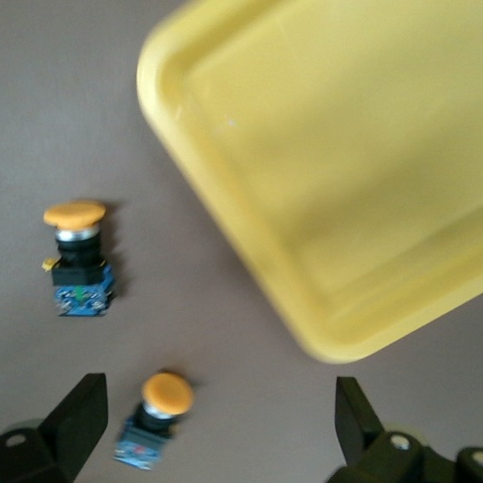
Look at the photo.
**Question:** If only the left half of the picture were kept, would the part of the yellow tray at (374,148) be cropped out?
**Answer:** yes

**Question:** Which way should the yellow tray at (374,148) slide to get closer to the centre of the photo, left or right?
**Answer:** left

